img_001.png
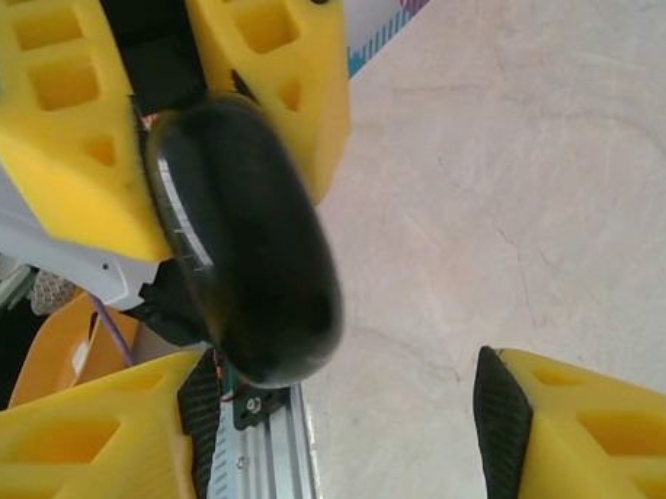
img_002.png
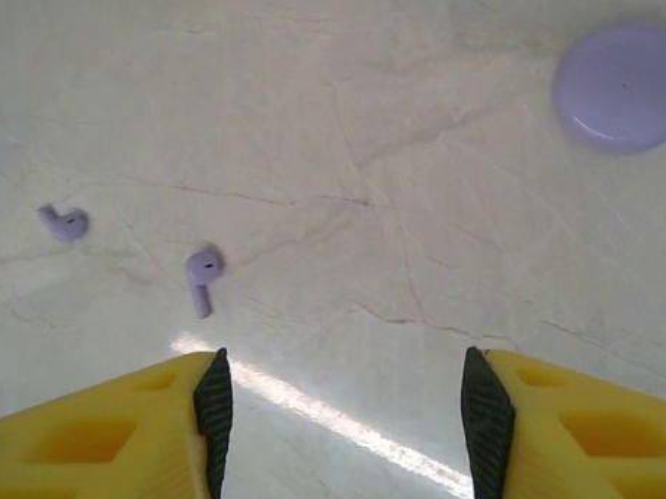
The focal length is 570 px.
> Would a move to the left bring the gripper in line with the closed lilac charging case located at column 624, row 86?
Nope
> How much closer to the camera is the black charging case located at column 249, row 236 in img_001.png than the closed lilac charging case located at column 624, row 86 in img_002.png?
13.1 cm
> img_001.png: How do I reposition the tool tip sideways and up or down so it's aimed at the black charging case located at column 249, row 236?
1.3 cm left, 3.0 cm up
